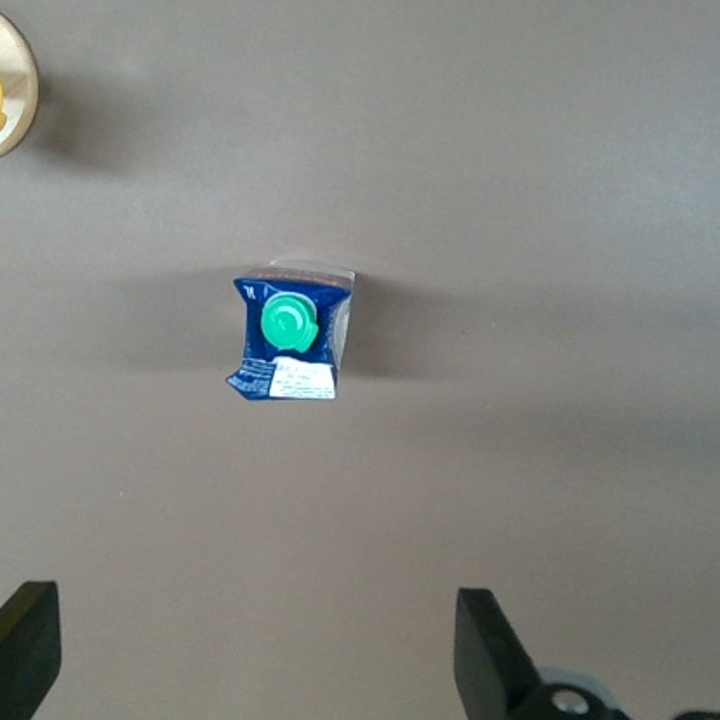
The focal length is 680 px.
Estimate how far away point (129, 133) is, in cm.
57.0
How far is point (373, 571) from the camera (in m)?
0.636
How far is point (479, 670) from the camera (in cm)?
13.0
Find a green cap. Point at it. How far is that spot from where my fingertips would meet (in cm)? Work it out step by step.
Where the fingertips would meet: at (258, 625), depth ≈ 16.4 cm
Green cap: at (289, 327), depth ≈ 39.4 cm
Ahead = object depth - fingertip depth = 39.4 - 16.4 = 23.0 cm
Right of the fingertips ≈ 0.4 cm
Down from the fingertips ≈ -8.7 cm
Total distance = sqrt(ahead^2 + right^2 + down^2) = sqrt(23.0^2 + 0.4^2 + (-8.7)^2) = 24.6 cm
